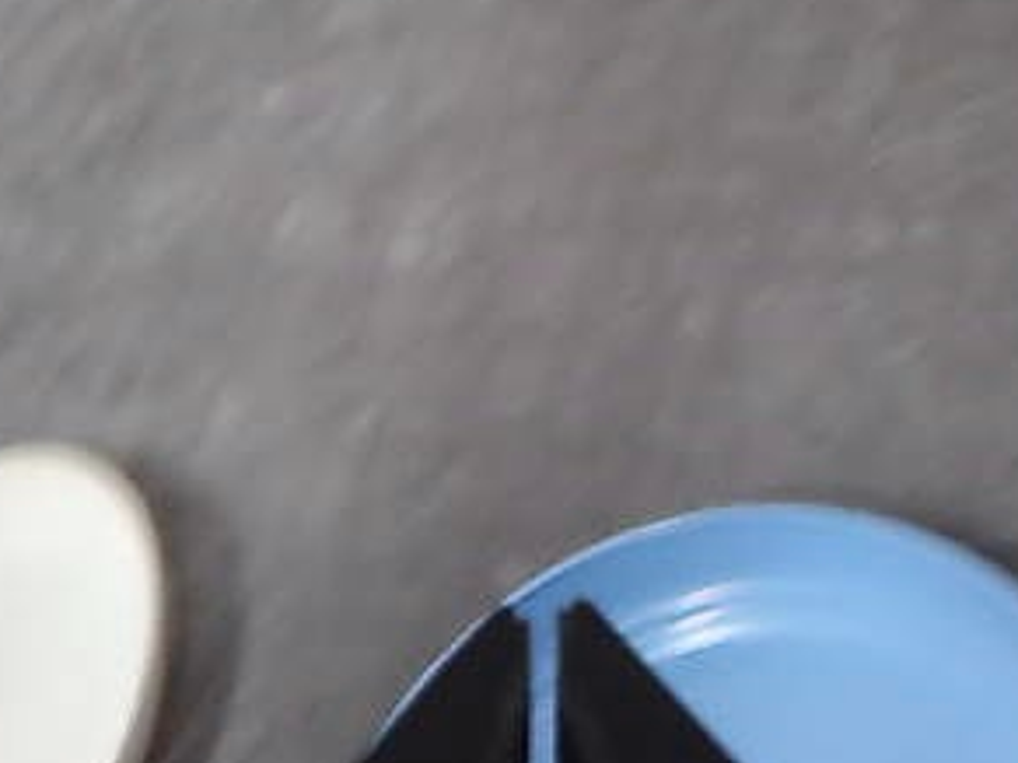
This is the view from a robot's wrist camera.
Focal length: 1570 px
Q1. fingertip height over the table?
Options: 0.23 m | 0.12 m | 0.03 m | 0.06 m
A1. 0.23 m

